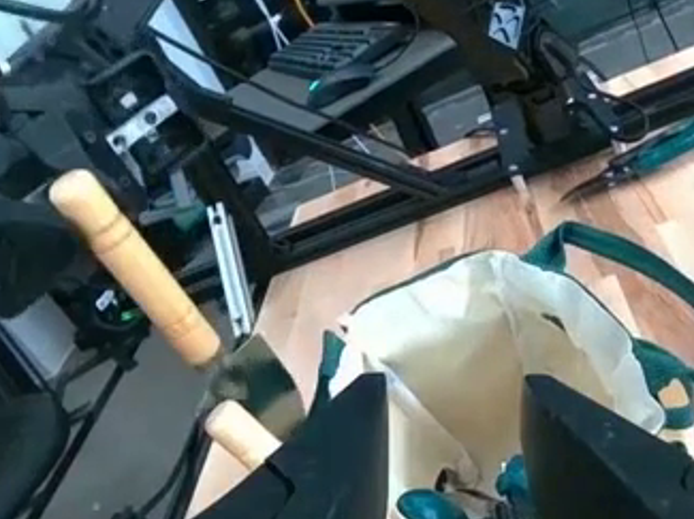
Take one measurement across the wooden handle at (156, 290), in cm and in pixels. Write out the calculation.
Real size ≈ 9.5 cm
Opposite edges: (63, 177), (212, 358)
Size in the image = √((212 − 63)² + (358 − 177)²) = 234 px
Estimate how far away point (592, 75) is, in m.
0.740
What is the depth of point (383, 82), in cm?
111.7
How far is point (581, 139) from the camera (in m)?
0.729
